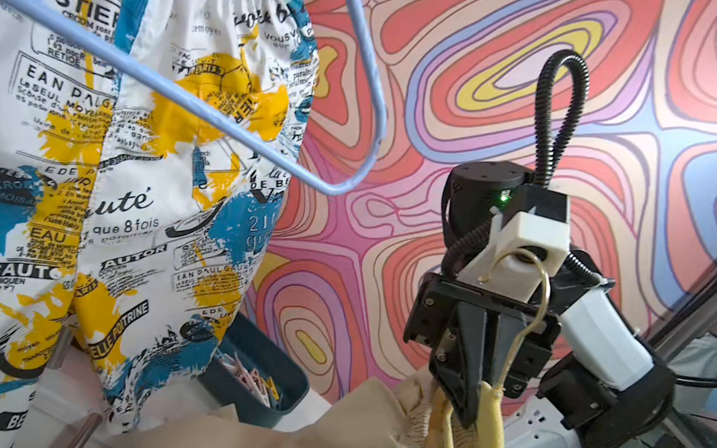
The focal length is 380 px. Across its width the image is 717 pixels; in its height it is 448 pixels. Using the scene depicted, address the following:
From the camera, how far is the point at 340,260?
0.824 meters

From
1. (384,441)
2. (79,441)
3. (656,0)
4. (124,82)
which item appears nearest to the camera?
(124,82)

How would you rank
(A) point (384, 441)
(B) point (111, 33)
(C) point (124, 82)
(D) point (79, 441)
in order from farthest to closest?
(D) point (79, 441), (A) point (384, 441), (C) point (124, 82), (B) point (111, 33)

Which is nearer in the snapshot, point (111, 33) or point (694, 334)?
point (111, 33)

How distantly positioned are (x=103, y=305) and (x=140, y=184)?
0.128 meters

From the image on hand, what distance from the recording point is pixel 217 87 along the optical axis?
336mm

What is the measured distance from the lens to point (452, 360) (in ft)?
0.998

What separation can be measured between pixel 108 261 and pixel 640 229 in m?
0.839

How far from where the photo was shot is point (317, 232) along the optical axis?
0.827 m

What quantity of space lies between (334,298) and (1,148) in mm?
678

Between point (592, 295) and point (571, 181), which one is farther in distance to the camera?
point (571, 181)

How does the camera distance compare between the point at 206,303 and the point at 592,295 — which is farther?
the point at 206,303

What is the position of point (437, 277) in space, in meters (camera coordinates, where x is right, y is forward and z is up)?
(0.061, 0.321, -0.042)

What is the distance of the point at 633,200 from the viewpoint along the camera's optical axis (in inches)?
29.77

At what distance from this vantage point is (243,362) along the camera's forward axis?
28.12 inches

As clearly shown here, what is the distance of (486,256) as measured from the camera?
0.297 m

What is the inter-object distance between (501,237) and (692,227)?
0.657 metres

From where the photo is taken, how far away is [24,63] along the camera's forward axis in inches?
7.84

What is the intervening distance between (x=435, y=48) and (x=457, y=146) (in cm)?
17.3

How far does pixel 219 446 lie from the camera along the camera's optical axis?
1.233 ft

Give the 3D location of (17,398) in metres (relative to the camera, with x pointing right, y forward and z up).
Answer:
(-0.313, 0.289, -0.149)

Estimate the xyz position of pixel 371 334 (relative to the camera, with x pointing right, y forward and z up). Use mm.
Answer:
(23, 829, -227)

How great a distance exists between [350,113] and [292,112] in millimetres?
364
